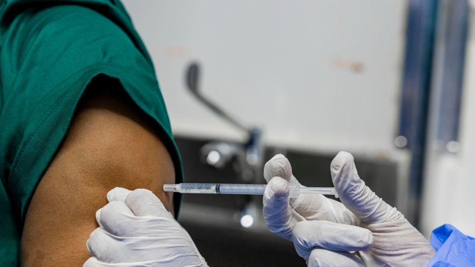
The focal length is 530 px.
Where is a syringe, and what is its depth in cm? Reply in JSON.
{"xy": [244, 189], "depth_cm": 41.2}
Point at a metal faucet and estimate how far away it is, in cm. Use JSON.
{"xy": [229, 149], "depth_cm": 90.0}
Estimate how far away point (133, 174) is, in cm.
41.0
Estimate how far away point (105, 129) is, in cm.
40.6
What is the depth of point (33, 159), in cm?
40.1
